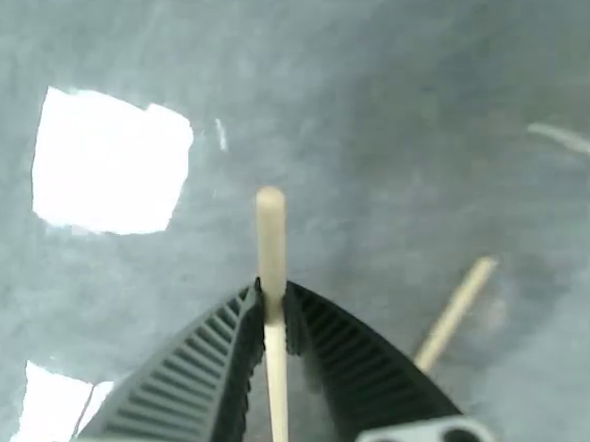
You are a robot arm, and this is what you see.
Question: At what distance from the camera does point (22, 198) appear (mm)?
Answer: Close to 175 mm.

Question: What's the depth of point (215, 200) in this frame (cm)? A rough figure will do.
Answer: Roughly 18 cm.

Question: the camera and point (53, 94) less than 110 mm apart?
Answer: no

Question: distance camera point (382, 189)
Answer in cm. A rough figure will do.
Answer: The camera is 18 cm from point (382, 189).

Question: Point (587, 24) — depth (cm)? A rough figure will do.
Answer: Approximately 15 cm.

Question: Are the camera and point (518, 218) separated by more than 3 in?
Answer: yes

